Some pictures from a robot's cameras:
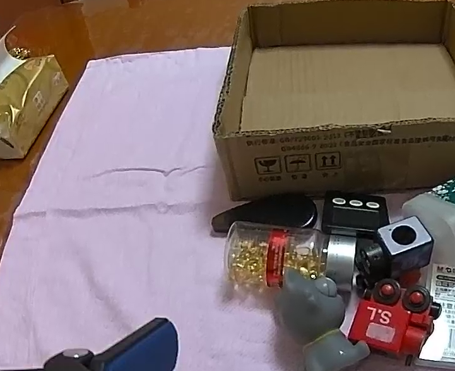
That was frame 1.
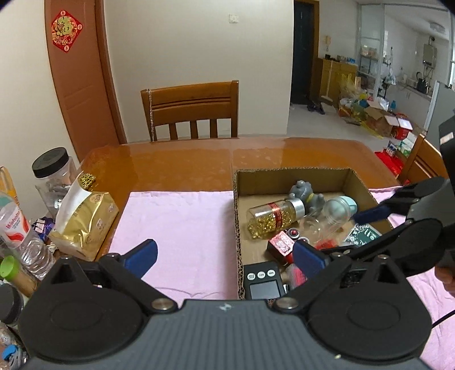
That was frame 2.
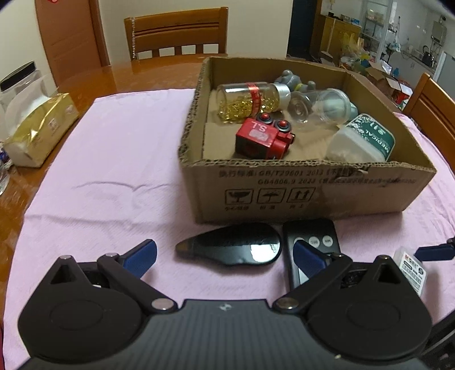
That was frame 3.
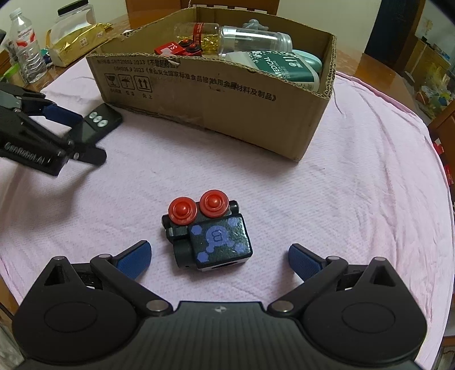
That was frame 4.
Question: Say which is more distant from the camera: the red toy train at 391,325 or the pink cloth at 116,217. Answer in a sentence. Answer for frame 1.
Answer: Of the red toy train at 391,325 and the pink cloth at 116,217, the more distant from the viewpoint is the pink cloth.

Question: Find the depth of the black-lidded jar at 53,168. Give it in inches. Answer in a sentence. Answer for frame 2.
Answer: The z-distance from the camera to the black-lidded jar at 53,168 is 12 inches.

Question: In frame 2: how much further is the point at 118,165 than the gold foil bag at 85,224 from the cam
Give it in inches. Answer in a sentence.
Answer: Subtracting the depth of the gold foil bag at 85,224 from that of the point at 118,165 gives 9 inches.

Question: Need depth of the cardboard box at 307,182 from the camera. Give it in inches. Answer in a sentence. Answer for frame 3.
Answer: Measured from the camera, the cardboard box at 307,182 is 6 inches away.

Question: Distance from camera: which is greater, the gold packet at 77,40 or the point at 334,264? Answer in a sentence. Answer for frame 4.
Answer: Of the two, the gold packet at 77,40 and the point at 334,264, the farther is the gold packet at 77,40.

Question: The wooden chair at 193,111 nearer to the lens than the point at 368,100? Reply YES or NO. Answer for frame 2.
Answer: YES

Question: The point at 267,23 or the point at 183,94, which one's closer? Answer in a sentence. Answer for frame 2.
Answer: The nearer to the camera, of the point at 183,94 and the point at 267,23, is the point at 183,94.

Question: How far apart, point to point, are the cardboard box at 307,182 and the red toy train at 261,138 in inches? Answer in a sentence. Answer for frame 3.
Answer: The estimated distance from the red toy train at 261,138 to the cardboard box at 307,182 is 3 inches.

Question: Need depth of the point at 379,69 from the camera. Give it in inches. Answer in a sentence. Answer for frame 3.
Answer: In camera coordinates, the point at 379,69 has a depth of 83 inches.

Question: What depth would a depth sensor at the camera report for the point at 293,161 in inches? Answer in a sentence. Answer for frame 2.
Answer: Along the camera's viewing axis, the point at 293,161 is 21 inches out.

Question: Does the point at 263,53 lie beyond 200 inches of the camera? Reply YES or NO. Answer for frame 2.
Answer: NO

